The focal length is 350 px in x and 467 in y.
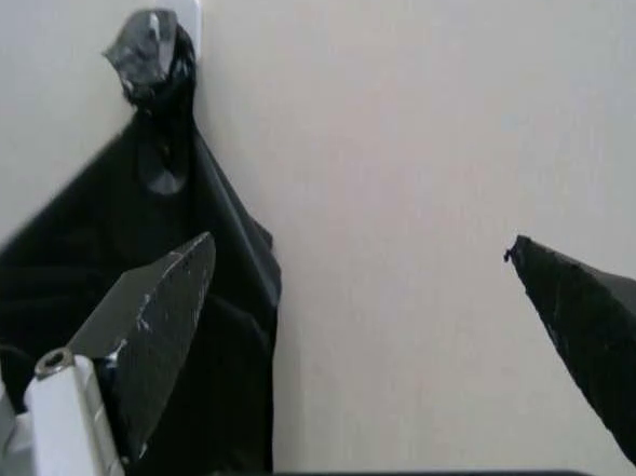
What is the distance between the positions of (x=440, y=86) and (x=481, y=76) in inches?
1.39

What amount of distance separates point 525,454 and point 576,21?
0.299 metres

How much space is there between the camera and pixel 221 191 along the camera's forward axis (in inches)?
12.46

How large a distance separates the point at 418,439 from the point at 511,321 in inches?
4.99

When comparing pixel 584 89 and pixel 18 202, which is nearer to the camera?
pixel 584 89

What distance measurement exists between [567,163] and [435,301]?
146 mm

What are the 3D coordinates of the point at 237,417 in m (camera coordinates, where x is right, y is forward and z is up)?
(-0.073, 0.317, -0.121)

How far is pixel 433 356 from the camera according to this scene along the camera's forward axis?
339mm

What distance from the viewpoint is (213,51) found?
34.4 centimetres

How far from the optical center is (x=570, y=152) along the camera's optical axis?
29.8 cm

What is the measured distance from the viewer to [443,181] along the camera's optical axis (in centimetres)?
32.0

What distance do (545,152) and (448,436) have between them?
22.1 cm

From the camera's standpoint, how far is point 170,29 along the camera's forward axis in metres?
0.307

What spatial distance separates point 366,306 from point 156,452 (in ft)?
0.813

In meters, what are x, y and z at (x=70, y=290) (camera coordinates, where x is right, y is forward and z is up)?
(-0.241, 0.342, -0.039)

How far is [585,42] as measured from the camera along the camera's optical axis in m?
0.287

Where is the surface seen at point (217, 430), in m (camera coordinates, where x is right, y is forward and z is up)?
(-0.094, 0.328, -0.135)

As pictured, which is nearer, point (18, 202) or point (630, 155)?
point (630, 155)

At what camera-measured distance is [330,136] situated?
33.3 centimetres

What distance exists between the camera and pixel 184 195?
1.125 feet
